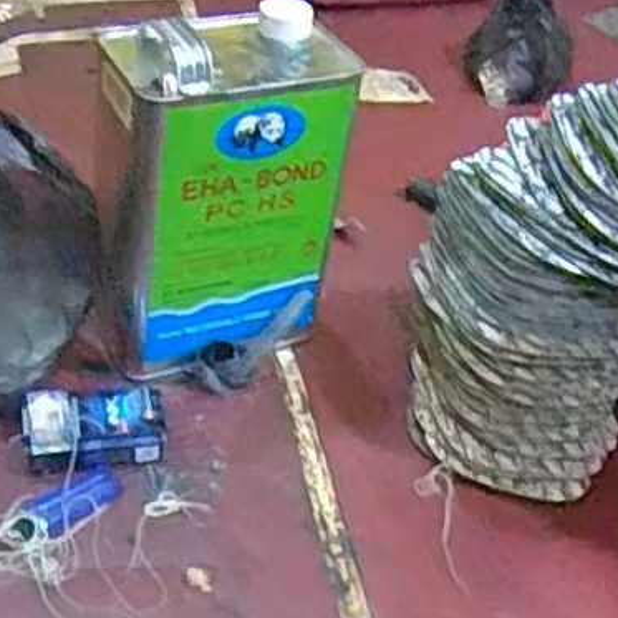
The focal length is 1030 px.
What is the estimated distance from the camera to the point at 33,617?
631 millimetres

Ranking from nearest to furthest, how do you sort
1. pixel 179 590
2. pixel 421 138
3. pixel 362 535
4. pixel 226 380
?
pixel 179 590 < pixel 362 535 < pixel 226 380 < pixel 421 138

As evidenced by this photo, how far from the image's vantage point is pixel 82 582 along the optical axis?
648 mm

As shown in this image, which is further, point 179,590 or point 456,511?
point 456,511

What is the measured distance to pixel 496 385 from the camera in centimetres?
72.7

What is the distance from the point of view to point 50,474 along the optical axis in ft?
2.283

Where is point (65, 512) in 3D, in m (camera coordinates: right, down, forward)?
(-0.159, 0.132, 0.676)

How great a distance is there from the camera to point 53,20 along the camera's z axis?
4.281 ft

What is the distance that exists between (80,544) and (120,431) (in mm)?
91

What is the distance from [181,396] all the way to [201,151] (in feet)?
0.649

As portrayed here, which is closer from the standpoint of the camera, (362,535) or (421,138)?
(362,535)

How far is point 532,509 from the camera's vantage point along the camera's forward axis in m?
0.751

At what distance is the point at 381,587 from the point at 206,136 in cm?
31.4

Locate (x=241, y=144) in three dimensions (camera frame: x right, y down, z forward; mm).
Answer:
(-46, -112, 691)

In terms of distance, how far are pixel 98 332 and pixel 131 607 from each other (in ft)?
0.824

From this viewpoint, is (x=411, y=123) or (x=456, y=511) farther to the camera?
(x=411, y=123)

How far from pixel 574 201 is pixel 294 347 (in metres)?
0.269

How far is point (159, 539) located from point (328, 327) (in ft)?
0.951

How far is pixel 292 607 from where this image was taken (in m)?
0.658

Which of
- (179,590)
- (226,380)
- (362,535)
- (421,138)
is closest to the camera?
(179,590)

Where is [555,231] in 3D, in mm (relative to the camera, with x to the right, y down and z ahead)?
(160, -52, 685)

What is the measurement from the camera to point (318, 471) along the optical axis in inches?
29.70

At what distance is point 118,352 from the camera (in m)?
0.839
